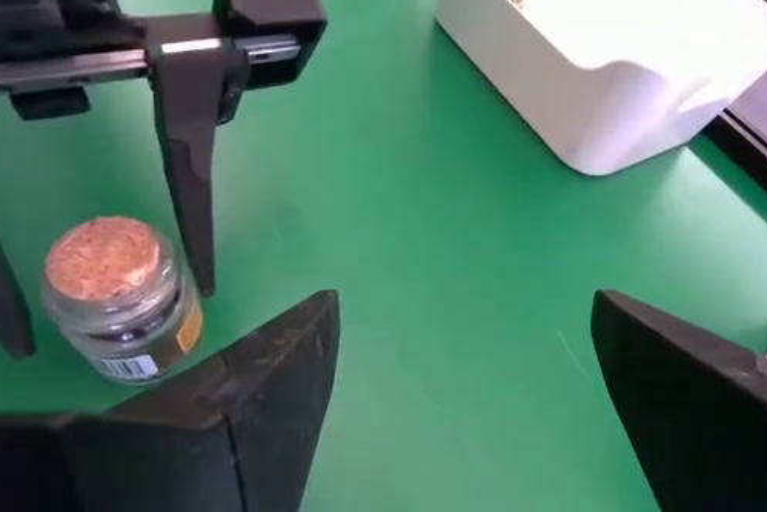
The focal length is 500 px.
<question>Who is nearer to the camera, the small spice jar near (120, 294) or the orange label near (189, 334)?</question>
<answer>the small spice jar</answer>
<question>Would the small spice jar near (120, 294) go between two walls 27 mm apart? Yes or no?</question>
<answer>no</answer>
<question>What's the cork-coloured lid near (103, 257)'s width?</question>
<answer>around 31 mm</answer>
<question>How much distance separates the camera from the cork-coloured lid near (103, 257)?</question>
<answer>around 147 mm</answer>
